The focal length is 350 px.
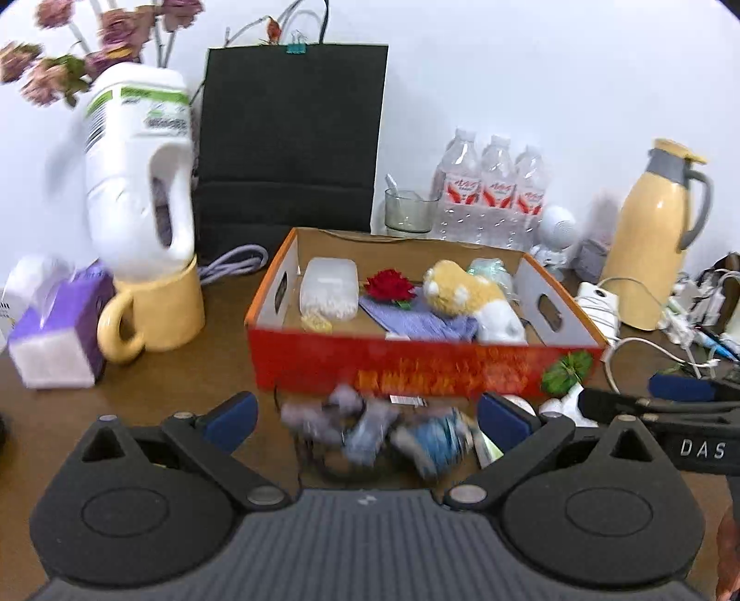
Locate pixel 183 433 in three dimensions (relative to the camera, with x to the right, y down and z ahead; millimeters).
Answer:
(-50, 34, 80)

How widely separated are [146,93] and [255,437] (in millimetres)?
319

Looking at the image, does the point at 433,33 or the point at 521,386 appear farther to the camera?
the point at 433,33

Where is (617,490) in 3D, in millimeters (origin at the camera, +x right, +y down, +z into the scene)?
(51, 37, 49)

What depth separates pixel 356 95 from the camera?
37.5cm

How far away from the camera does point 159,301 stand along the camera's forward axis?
281mm

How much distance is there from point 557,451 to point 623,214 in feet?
1.813

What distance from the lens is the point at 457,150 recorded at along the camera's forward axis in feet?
1.605

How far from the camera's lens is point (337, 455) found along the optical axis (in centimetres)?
23.6

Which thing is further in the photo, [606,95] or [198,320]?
[606,95]

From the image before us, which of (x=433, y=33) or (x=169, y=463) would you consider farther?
(x=433, y=33)

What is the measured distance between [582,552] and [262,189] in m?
0.482

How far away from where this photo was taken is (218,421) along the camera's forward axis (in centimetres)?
10.3

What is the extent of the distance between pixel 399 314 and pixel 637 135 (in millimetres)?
631

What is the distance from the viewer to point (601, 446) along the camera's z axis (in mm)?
68

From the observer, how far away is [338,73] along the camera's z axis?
362 mm

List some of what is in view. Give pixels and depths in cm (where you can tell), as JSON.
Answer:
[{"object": "red box", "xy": [416, 364], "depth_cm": 26.6}, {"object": "brown counter", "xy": [221, 352], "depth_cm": 32.0}, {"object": "clear plastic case", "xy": [328, 286]}, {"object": "red flower", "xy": [388, 286], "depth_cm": 40.1}]

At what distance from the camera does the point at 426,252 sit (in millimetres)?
455
